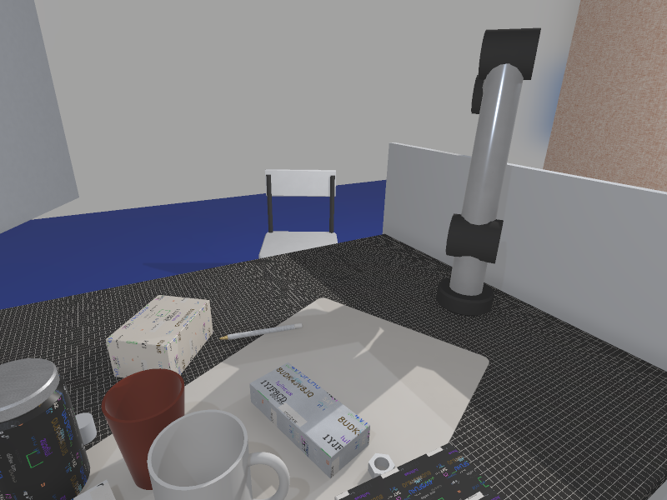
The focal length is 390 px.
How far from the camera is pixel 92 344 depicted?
2.130ft

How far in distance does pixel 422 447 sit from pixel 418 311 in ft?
1.080

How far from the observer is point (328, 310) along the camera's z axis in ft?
2.499

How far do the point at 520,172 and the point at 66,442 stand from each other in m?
0.818

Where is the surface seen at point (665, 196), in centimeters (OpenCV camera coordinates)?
(49.4, -8.0, 58.0)

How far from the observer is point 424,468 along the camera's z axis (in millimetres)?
373

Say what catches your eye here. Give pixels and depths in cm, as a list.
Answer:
- nut [379,462]: 44.5 cm
- box [161,336]: 56.2 cm
- cup [139,404]: 43.4 cm

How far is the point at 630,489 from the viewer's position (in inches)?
16.95

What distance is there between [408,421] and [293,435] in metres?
0.153

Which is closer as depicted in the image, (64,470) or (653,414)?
(64,470)

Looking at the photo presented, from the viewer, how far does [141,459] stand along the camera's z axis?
1.279 ft

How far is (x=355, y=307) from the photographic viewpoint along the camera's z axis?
782mm

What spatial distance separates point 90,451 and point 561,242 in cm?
80.0

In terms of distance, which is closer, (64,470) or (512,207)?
(64,470)

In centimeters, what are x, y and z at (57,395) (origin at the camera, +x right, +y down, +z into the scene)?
(-26.2, 13.8, 37.0)

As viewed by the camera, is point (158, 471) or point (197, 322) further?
point (197, 322)

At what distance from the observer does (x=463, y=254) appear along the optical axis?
73.8 cm

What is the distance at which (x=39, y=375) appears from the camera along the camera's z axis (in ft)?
1.208
